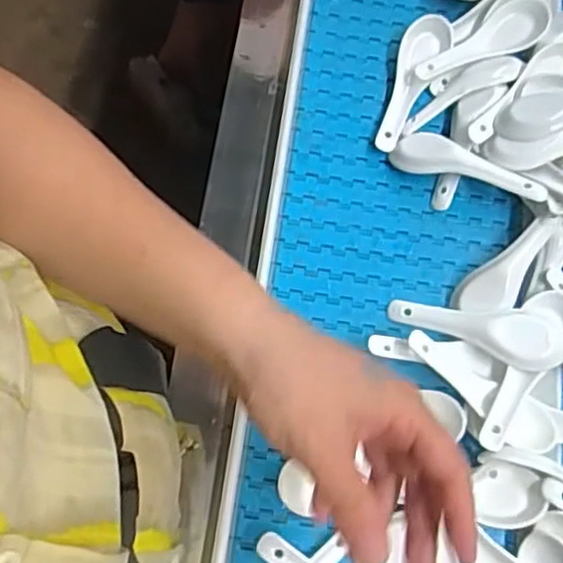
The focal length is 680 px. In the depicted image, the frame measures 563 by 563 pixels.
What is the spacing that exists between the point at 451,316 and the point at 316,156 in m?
0.167

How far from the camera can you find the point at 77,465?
0.876 feet

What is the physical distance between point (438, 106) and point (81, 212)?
33.6 centimetres

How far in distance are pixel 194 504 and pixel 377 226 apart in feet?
0.799

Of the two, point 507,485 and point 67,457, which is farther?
point 507,485

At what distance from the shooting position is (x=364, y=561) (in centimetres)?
27.0

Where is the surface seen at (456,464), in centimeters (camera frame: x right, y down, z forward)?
(7.5, 7.8, 29.1)

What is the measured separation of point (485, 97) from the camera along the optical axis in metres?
0.536

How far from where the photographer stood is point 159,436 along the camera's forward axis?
0.348 m

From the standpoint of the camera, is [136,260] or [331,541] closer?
[136,260]

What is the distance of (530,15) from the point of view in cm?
55.8

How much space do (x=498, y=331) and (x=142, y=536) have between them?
27.8 cm

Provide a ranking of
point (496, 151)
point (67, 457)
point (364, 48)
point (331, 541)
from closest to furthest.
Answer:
point (67, 457) < point (331, 541) < point (496, 151) < point (364, 48)

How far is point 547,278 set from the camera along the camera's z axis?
0.494 m

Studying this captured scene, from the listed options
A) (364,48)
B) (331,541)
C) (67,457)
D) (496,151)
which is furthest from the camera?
(364,48)

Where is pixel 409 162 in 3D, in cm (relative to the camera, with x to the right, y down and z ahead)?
(9.9, -9.2, 51.9)

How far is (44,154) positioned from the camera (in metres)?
0.318

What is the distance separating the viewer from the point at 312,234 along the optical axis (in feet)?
1.716

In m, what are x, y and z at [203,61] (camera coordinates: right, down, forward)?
(-0.136, -0.387, 1.182)

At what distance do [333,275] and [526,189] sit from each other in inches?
6.18

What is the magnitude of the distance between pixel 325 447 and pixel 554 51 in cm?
41.8

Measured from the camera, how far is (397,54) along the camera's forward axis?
1.882 ft

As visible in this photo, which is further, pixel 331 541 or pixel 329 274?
pixel 329 274
